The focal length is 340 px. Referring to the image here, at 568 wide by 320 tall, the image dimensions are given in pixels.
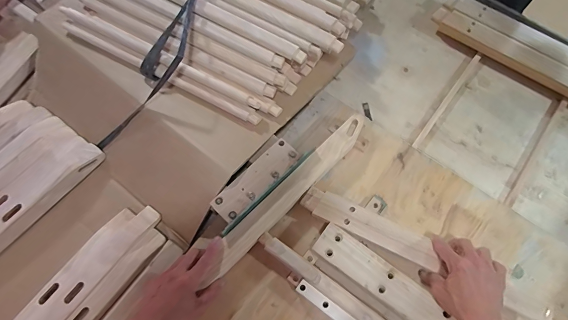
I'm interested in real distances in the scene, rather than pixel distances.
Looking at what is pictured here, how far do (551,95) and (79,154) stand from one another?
3.139 ft

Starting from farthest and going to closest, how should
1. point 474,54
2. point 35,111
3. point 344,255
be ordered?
1. point 474,54
2. point 35,111
3. point 344,255

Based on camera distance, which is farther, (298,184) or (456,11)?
(456,11)

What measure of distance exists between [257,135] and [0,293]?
514 mm

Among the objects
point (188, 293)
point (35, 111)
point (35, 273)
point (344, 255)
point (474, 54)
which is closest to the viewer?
point (188, 293)

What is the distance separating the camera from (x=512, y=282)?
1.819 feet

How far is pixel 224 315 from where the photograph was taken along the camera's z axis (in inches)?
21.77

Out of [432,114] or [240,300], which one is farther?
[432,114]

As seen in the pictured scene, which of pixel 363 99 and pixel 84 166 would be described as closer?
pixel 84 166

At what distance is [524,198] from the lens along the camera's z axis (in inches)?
25.08

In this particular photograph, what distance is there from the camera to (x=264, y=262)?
0.577 meters

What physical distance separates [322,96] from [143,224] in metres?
0.419

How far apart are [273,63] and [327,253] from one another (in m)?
0.343

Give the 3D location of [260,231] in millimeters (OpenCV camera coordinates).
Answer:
(-38, 121, 568)

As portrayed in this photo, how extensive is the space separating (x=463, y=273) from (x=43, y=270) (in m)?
0.696

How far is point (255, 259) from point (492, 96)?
0.609 m

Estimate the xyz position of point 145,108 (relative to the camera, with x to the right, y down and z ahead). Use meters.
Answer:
(-0.244, -0.091, 0.613)

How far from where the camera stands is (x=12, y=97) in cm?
71.1

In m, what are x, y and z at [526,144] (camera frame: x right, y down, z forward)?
(0.500, -0.031, 0.675)

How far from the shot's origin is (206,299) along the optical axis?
20.57 inches

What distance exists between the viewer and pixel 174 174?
0.617 metres

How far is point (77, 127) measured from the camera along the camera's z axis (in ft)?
2.332

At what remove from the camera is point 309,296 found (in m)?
0.539
